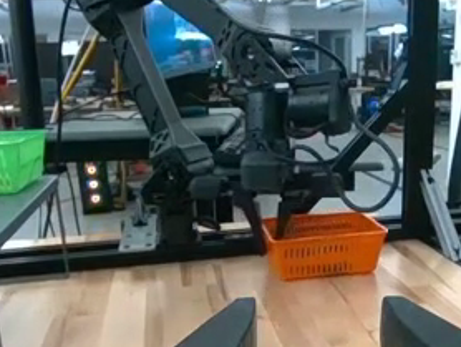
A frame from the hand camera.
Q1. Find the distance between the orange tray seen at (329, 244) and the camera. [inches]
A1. 26.4 in

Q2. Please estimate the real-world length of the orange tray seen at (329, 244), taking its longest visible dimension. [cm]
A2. 15.0 cm

